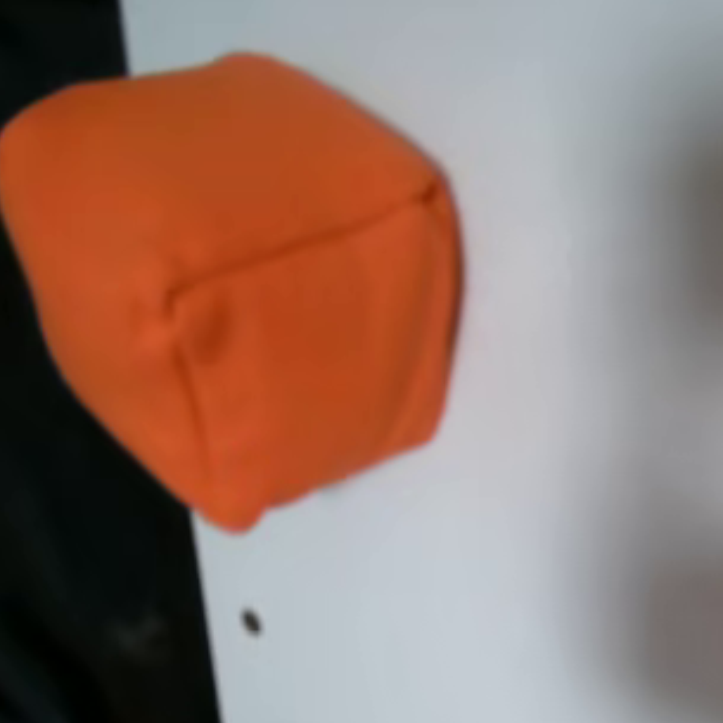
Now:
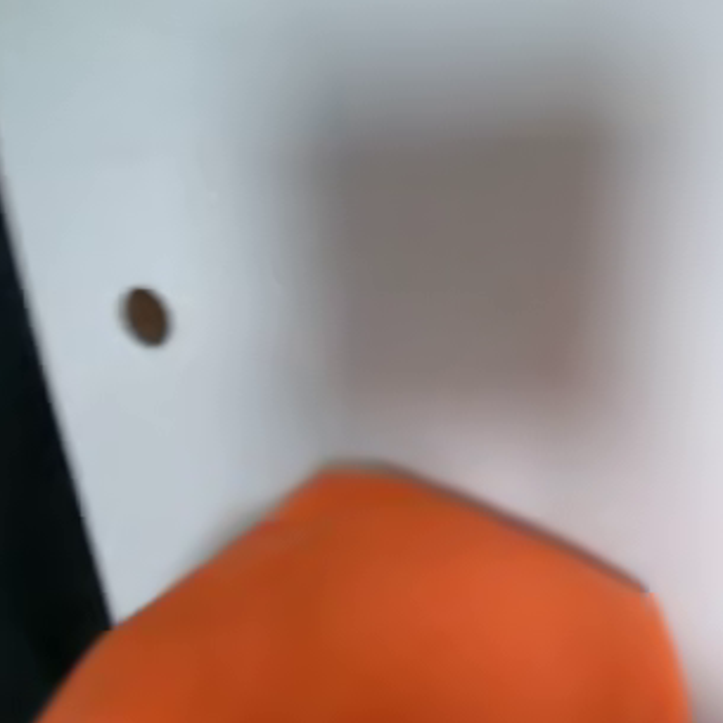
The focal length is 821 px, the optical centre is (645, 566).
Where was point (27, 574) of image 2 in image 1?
hidden
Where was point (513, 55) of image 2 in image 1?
out of view
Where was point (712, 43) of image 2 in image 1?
out of view
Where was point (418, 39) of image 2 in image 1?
out of view
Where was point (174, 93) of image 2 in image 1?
out of view
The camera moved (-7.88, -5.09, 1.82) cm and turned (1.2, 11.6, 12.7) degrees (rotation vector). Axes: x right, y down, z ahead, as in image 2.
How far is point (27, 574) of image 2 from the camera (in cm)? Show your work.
Match in image 1: hidden, so can't triangulate
Depth ≈ 19.1 cm
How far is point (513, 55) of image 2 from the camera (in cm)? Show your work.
Match in image 1: out of view, so can't triangulate
Depth ≈ 9.5 cm
